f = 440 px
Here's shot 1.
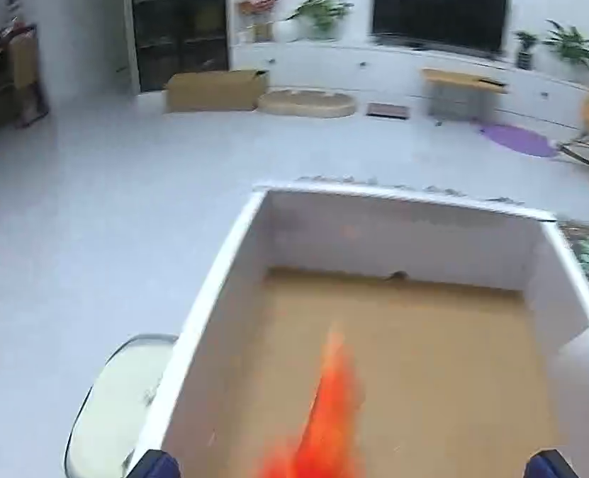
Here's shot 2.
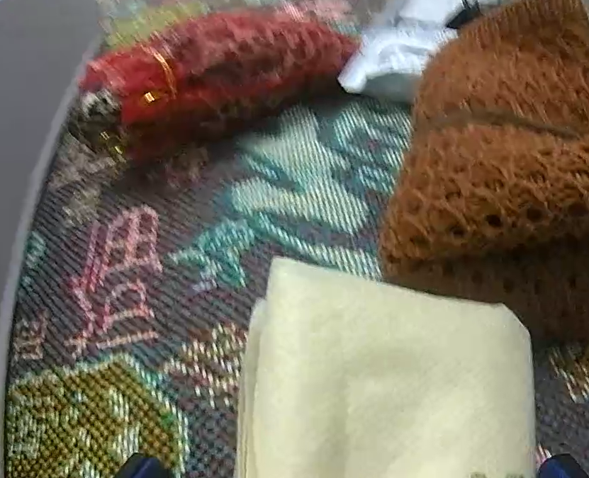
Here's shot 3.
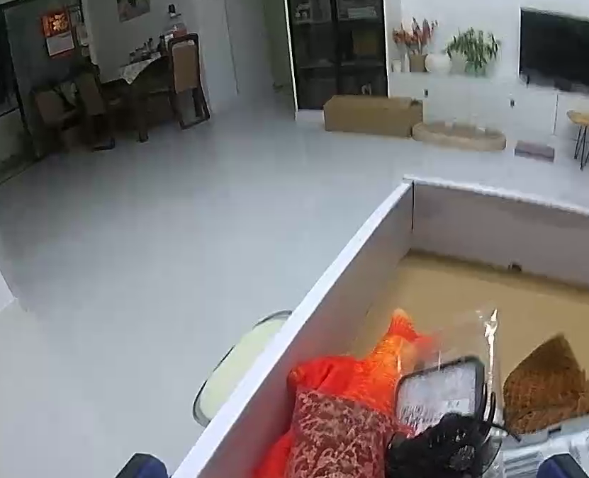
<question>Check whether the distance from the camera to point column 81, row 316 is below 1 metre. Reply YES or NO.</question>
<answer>NO</answer>
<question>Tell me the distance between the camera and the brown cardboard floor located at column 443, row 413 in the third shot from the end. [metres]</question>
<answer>0.33 metres</answer>
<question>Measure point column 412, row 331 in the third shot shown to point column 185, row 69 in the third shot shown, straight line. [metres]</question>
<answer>4.23 metres</answer>
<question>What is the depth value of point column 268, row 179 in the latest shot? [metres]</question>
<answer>2.64 metres</answer>
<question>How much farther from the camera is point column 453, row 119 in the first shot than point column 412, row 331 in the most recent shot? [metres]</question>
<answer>2.22 metres</answer>
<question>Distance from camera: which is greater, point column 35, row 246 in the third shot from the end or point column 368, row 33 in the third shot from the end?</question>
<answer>point column 368, row 33 in the third shot from the end</answer>
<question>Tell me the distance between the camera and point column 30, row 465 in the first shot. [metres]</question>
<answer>0.92 metres</answer>
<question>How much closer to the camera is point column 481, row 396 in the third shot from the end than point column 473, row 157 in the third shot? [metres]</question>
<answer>2.19 metres</answer>
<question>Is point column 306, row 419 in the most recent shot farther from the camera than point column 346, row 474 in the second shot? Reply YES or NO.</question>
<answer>YES</answer>
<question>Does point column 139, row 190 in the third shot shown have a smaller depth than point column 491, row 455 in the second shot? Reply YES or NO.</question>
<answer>NO</answer>
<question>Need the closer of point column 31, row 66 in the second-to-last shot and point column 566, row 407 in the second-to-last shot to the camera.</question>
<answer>point column 566, row 407 in the second-to-last shot</answer>
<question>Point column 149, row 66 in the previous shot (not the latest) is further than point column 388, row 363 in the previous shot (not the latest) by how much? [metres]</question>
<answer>0.09 metres</answer>
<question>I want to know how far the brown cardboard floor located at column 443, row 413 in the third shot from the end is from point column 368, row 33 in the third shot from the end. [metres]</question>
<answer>2.95 metres</answer>
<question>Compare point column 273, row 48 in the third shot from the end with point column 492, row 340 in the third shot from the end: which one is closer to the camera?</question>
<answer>point column 492, row 340 in the third shot from the end</answer>
